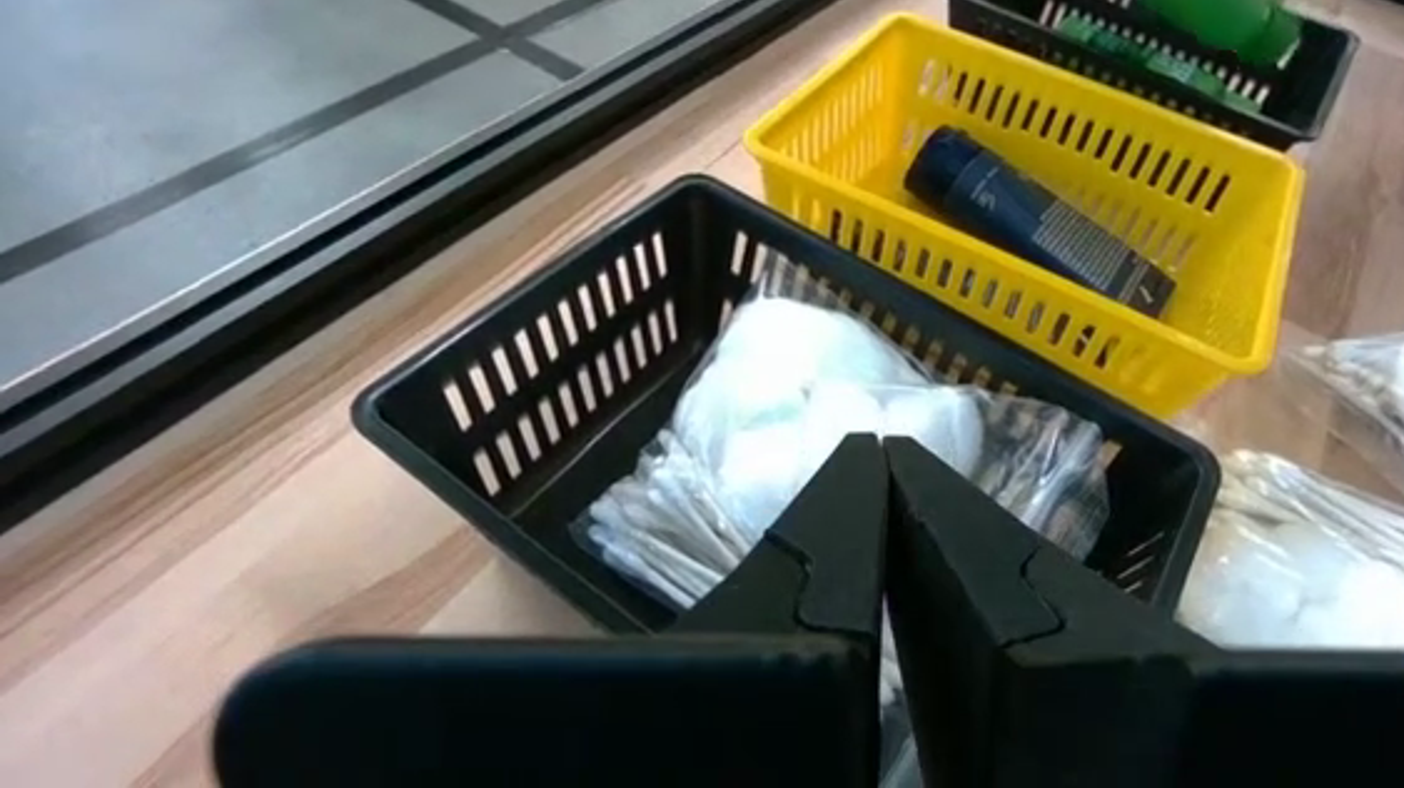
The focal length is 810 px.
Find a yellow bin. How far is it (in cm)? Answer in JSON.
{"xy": [1173, 180], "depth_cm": 28.3}
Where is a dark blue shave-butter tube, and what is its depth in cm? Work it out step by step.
Position in the image: (988, 200)
Opposite edges: (918, 152), (1158, 314)
Apparent span = √((1158 - 918)² + (314 - 152)²) = 290 px
Physical span ≈ 10.2 cm
Distance from the camera = focal length · physical span / apparent span = 810 · 10.2 / 290 = 28.5 cm
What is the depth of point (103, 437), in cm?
20.7
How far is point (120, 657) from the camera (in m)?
0.176
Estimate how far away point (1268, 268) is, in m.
0.225
